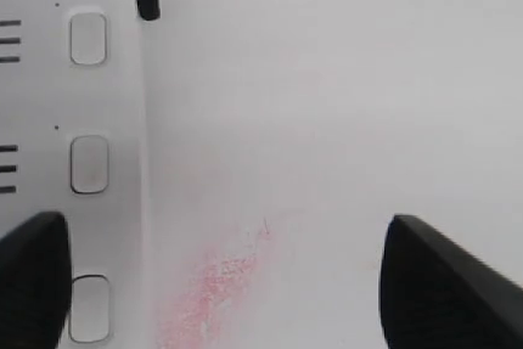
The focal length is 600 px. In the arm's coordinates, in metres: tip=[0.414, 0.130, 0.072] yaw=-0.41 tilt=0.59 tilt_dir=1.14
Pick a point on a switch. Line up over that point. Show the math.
Switch: at (88, 307)
Going straight down, the gripper lands at: (212, 274)
Offset right in the image ≈ -0.037 m
Offset up in the image ≈ -0.008 m
Image right, in the arm's axes = (cos(yaw), sin(yaw)) = (cos(-0.41), sin(-0.41)) = (0.917, -0.399)
Image up, in the arm's axes = (-sin(yaw), cos(yaw)) = (0.399, 0.917)
Move = offset right · image right + offset up · image up = -0.037 · (0.917, -0.399) + (-0.008) · (0.399, 0.917) = (-0.037, 0.007) m
Target = tip + move = (0.414, 0.130) + (-0.037, 0.007) = (0.377, 0.137) m
Length of the move = √((-0.037)² + 0.007²) = 0.038 m
Lined up before the move (within 0.02 m)? 0.038 ≥ 0.02, so no
